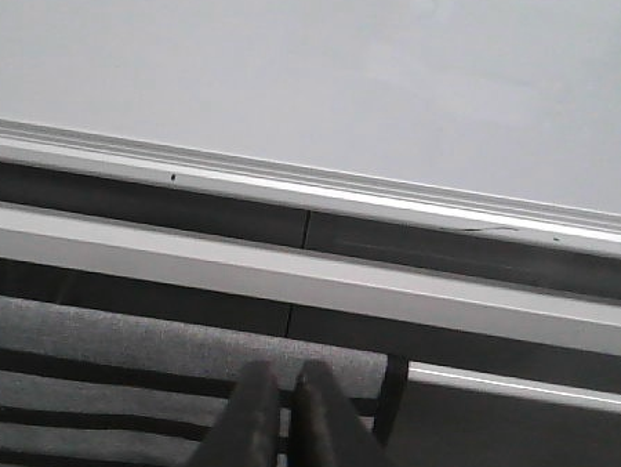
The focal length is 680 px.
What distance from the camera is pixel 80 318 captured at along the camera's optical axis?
13.76 inches

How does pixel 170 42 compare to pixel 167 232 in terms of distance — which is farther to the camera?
pixel 167 232

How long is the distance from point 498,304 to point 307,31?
0.510ft

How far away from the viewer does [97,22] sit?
0.850ft

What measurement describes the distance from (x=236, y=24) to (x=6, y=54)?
9.5cm

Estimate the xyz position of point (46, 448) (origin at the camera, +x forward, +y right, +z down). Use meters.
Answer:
(0.401, -0.155, 0.126)

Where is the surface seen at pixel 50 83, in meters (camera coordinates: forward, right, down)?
(0.276, -0.107, -0.061)

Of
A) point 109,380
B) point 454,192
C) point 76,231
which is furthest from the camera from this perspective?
point 109,380

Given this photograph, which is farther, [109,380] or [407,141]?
[109,380]

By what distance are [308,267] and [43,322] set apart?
0.144 m

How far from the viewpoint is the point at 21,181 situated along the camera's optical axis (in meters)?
0.310

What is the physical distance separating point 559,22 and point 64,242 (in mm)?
230

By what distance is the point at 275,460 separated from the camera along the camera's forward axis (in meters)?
0.087

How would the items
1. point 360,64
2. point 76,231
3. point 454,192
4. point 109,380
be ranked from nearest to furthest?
point 360,64 < point 454,192 < point 76,231 < point 109,380

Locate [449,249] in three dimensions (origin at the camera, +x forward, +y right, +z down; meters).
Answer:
(0.313, 0.063, 0.007)

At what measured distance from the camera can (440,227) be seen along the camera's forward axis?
0.298 metres

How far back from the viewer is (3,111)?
0.933 ft

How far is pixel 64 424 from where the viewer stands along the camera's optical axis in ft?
1.273

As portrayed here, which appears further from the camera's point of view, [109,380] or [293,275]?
[109,380]

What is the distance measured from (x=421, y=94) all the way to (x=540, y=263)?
0.336 feet

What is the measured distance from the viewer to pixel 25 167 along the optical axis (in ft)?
0.989

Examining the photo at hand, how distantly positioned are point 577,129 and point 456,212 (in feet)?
0.188

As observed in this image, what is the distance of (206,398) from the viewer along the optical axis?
371 mm
